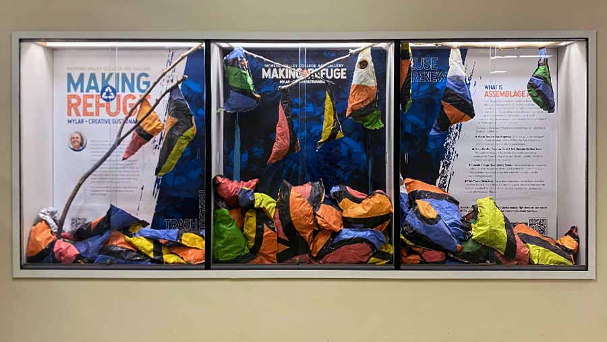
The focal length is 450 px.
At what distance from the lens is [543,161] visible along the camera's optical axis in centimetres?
303

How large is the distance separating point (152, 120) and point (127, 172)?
1.28 ft

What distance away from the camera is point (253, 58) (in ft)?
10.1

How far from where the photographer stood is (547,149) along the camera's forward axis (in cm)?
302

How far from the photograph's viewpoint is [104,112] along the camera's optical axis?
301cm

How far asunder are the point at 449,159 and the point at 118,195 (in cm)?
227

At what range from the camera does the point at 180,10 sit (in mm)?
2871

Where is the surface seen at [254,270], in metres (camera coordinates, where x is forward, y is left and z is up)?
(2.87, 0.31, -0.63)

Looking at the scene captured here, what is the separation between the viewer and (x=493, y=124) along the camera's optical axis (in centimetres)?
303

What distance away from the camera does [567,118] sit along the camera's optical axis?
9.77 feet

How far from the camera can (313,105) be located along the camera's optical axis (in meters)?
3.11

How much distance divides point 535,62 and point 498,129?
0.52m

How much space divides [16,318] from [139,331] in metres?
0.79

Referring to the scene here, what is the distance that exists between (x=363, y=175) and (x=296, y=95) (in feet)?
2.37

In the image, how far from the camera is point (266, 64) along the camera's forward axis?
3.09 metres

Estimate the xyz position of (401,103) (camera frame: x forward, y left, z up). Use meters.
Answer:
(2.97, -0.65, 0.45)

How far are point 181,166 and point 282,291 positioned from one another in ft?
3.51

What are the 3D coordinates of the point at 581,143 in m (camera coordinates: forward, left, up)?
(2.89, -1.79, 0.18)
